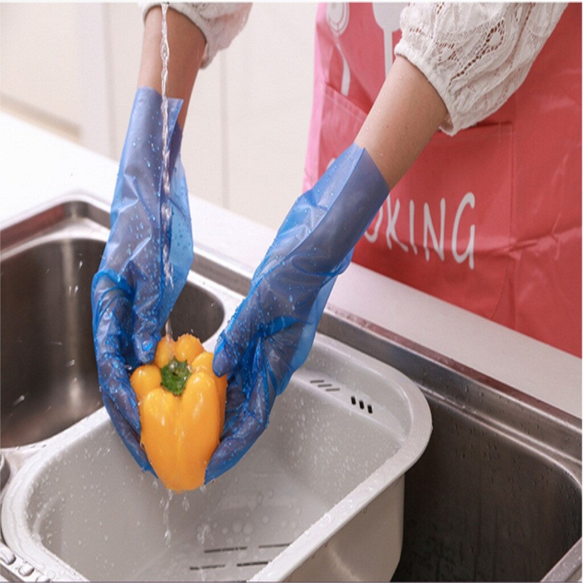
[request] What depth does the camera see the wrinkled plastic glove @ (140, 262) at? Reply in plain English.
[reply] It's 969 mm away.
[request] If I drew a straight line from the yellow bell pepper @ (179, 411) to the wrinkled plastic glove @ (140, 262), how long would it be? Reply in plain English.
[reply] ~129 mm
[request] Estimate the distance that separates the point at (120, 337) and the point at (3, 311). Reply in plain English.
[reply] Around 175 mm, point to point.
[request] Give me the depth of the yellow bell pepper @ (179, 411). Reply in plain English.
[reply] Around 891 mm.
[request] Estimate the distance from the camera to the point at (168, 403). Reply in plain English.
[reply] I'd estimate 892 mm.
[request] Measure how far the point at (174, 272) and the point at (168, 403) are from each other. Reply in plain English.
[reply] Roughly 133 mm in a straight line.
